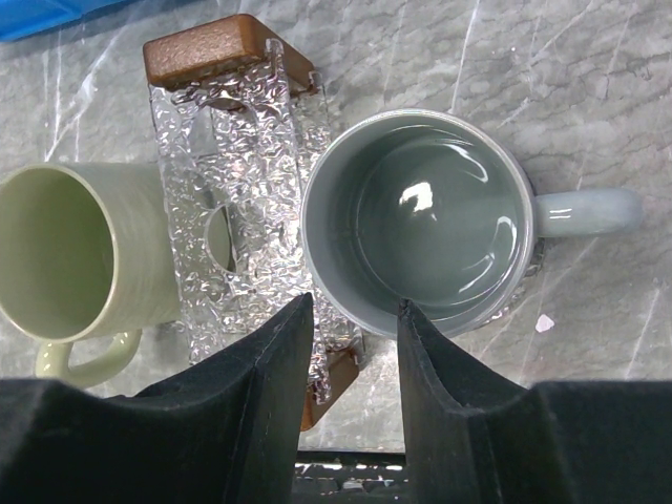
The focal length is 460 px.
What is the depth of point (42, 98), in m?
0.332
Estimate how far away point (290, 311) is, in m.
0.127
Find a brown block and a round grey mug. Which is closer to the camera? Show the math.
Brown block: at (222, 46), depth ~ 20.2 cm
Round grey mug: at (425, 217), depth ~ 25.9 cm
Compare the depths: 20.2 < 25.9
Closer to the camera: brown block
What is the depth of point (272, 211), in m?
0.214
